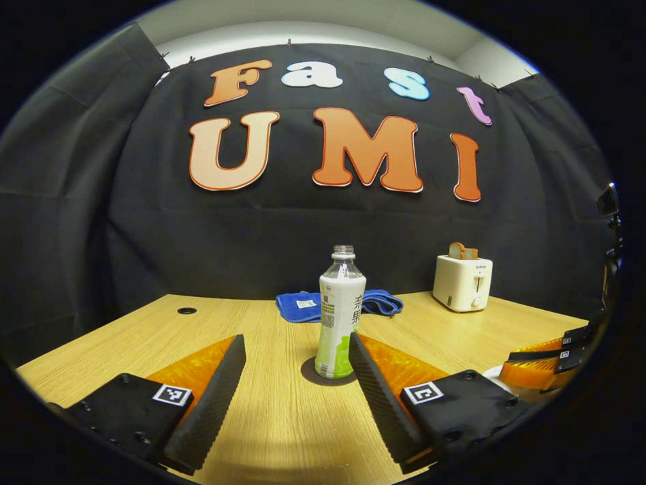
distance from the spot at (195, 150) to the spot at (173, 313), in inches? Approx. 21.3in.
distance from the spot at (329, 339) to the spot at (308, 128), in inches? Approx. 24.2in.
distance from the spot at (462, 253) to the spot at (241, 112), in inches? Approx. 33.5in.
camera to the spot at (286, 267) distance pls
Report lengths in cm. Approx. 60.2cm.
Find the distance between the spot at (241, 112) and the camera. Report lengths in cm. Approx. 55.8cm.
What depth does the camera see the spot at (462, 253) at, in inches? Approx. 21.8in.
